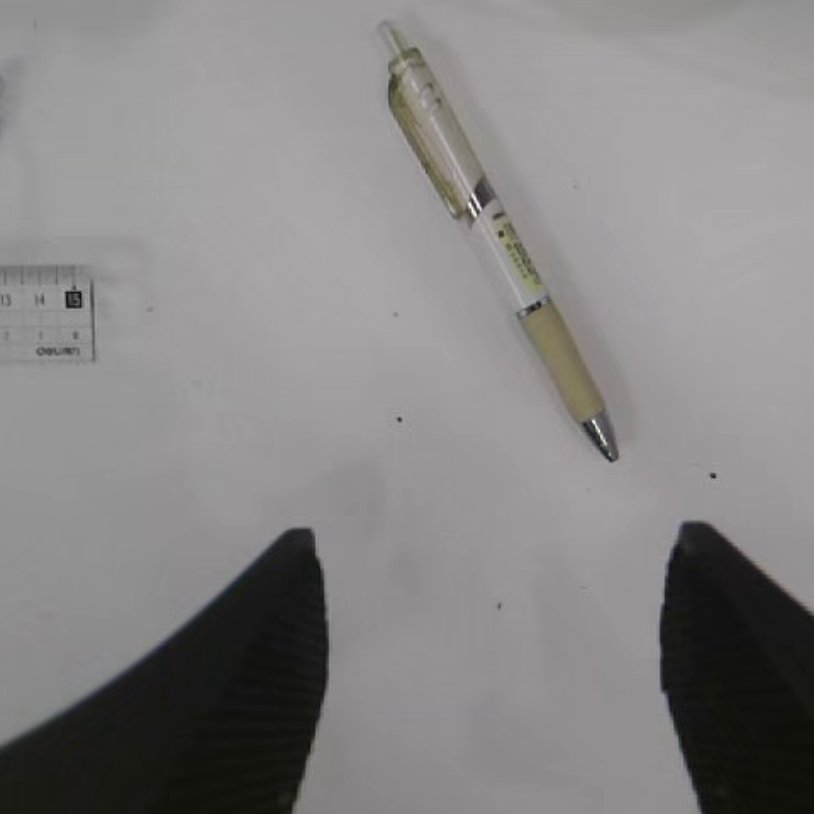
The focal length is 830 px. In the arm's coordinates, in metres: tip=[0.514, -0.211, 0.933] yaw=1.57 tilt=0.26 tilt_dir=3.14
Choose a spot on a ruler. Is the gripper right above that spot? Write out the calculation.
Ruler: pixel (14, 312)
Where the gripper would land: (483, 381)
Error right in the image ≈ -0.143 m
Error up in the image ≈ 0.022 m
Image right, in the arm's axes = (cos(yaw), sin(yaw)) = (cos(1.57), sin(1.57)) = (0.001, 1.000)
Image up, in the arm's axes = (-sin(yaw), cos(yaw)) = (-1.000, 0.001)
Move = error right × image right + error up × image up = -0.143 × (0.001, 1.000) + 0.022 × (-1.000, 0.001) = (-0.022, -0.143) m
Goal = tip + move = (0.514, -0.211) + (-0.022, -0.143) = (0.492, -0.354) m
Distance to move = √((-0.022)² + (-0.143)²) = 0.145 m
Lined up (within 0.02 m)? 0.145 ≥ 0.02, so no
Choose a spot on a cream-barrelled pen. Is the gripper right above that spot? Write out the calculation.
Cream-barrelled pen: pixel (424, 117)
Where the gripper would land: (483, 381)
Error right in the image ≈ -0.017 m
Error up in the image ≈ 0.079 m
Image right, in the arm's axes = (cos(yaw), sin(yaw)) = (cos(1.57), sin(1.57)) = (0.001, 1.000)
Image up, in the arm's axes = (-sin(yaw), cos(yaw)) = (-1.000, 0.001)
Move = error right × image right + error up × image up = -0.017 × (0.001, 1.000) + 0.079 × (-1.000, 0.001) = (-0.079, -0.017) m
Goal = tip + move = (0.514, -0.211) + (-0.079, -0.017) = (0.435, -0.228) m
Distance to move = √((-0.079)² + (-0.017)²) = 0.081 m
Lined up (within 0.02 m)? 0.081 ≥ 0.02, so no
